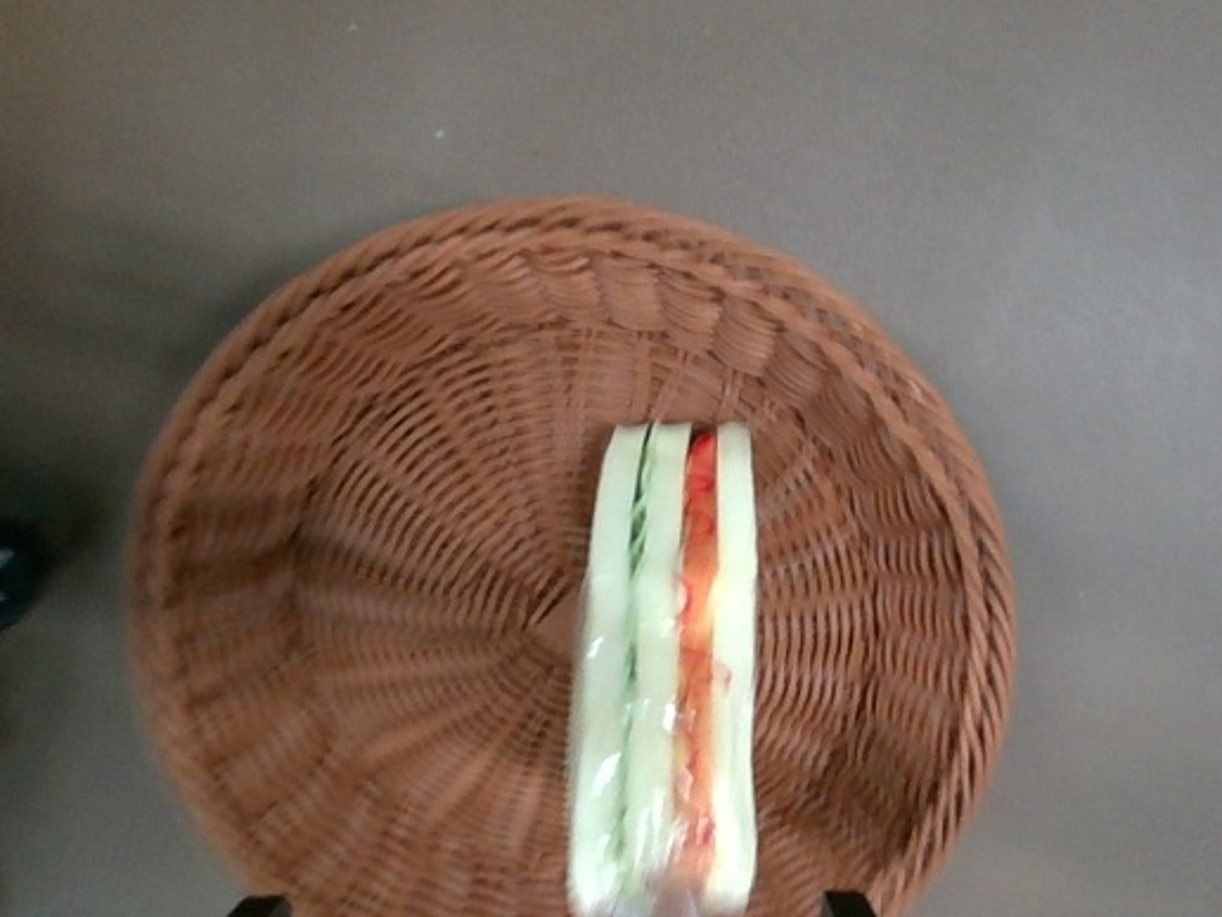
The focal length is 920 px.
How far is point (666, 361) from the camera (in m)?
0.317
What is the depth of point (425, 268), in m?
0.276
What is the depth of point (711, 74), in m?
0.301
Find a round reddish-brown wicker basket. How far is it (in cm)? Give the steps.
Pixel: (365, 501)
Edges: (131, 614), (1012, 614)
Size in pixels = 1012 - 131 = 881 px
Physical size ≈ 28.8 cm
Distance = focal length · physical size / size in pixels = 920 · 28.8 / 881 = 30.1 cm
